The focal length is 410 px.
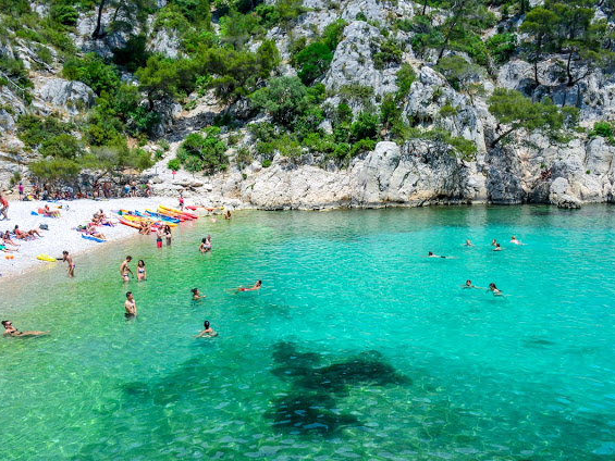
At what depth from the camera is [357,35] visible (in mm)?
61896

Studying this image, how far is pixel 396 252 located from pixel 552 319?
11616 millimetres

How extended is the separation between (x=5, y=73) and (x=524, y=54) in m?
73.4

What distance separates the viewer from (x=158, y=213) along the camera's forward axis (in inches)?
1643

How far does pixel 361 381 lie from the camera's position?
11.1 m

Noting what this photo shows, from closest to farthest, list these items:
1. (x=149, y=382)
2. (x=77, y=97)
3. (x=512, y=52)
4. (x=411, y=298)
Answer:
(x=149, y=382) < (x=411, y=298) < (x=77, y=97) < (x=512, y=52)

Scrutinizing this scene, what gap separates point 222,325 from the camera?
15.2m

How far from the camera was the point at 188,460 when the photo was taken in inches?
324

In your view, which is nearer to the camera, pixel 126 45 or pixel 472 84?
pixel 472 84

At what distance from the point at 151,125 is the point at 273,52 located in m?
21.5

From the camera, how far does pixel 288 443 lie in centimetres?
864

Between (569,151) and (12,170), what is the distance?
63.8m

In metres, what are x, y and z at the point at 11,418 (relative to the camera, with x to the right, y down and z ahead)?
(-6.94, 4.40, 9.70)

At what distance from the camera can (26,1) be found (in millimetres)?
68057

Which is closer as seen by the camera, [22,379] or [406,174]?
[22,379]

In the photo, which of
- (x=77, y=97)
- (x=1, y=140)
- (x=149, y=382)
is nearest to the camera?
(x=149, y=382)

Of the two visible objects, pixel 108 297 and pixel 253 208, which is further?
pixel 253 208

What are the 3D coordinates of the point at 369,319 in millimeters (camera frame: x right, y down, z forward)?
(2359, 3374, 15724)

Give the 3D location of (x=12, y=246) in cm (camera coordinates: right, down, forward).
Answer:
(-1761, 94, 2471)

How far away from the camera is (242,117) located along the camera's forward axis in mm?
63200

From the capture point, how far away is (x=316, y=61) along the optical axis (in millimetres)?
65185

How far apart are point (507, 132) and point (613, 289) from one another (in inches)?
1385

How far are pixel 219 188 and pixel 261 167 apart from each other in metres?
6.04
